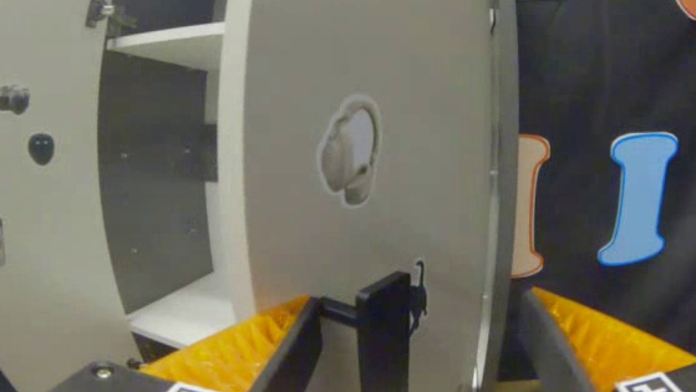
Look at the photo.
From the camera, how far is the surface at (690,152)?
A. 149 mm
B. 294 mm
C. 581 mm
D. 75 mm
C. 581 mm
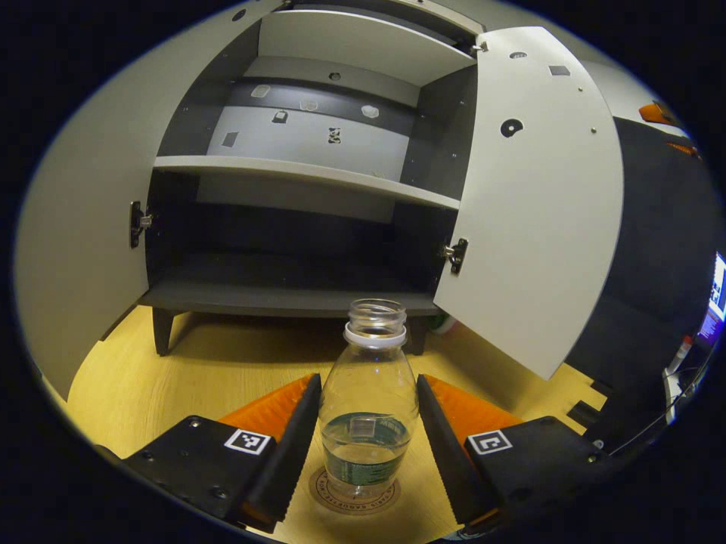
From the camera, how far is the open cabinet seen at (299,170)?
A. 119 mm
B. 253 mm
B. 253 mm
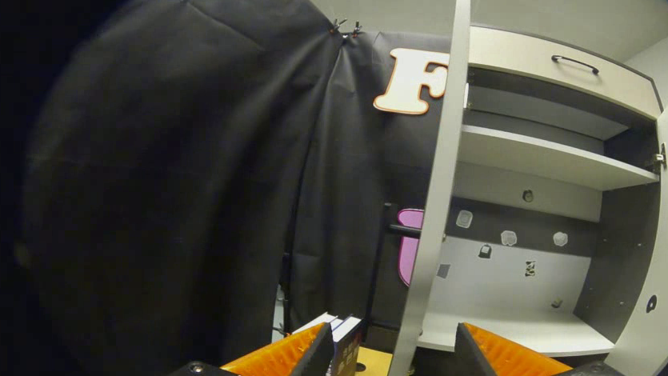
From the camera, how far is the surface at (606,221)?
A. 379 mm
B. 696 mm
A. 379 mm
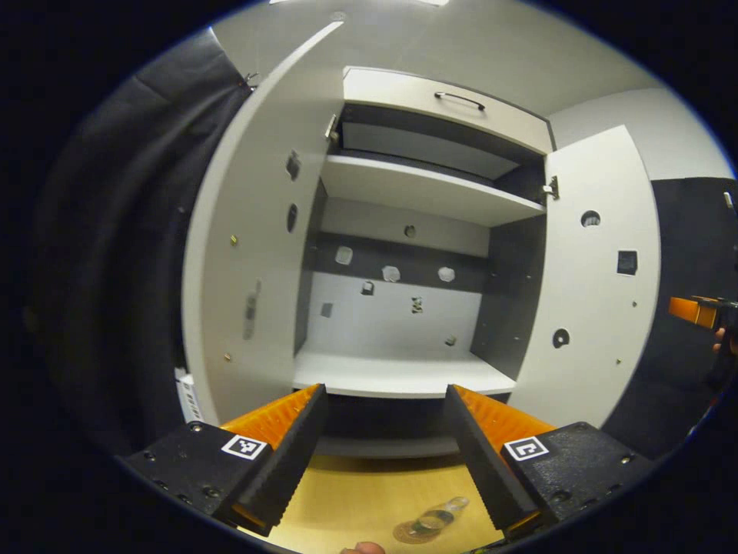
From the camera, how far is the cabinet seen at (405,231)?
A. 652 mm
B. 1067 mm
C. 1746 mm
A. 652 mm
